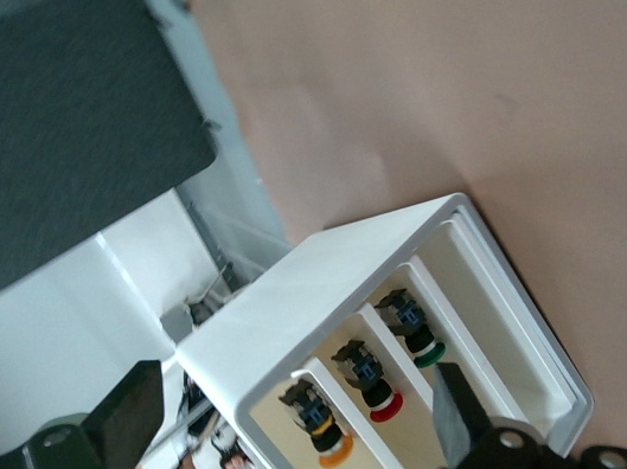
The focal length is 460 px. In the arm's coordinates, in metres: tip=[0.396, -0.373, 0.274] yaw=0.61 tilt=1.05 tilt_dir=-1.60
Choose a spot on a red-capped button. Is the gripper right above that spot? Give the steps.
Red-capped button: at (377, 398)
Where the gripper would land: (620, 74)
Offset right in the image ≈ -0.031 m
Offset up in the image ≈ -0.298 m
Image right, in the arm's axes = (cos(yaw), sin(yaw)) = (cos(0.61), sin(0.61)) = (0.820, 0.573)
Image up, in the arm's axes = (-sin(yaw), cos(yaw)) = (-0.573, 0.820)
Move = offset right × image right + offset up × image up = -0.031 × (0.820, 0.573) + (-0.298) × (-0.573, 0.820) = (0.145, -0.262) m
Goal = tip + move = (0.396, -0.373) + (0.145, -0.262) = (0.541, -0.635) m
Length of the move = √(0.145² + (-0.262)²) = 0.299 m
Lined up (within 0.02 m)? 0.299 ≥ 0.02, so no
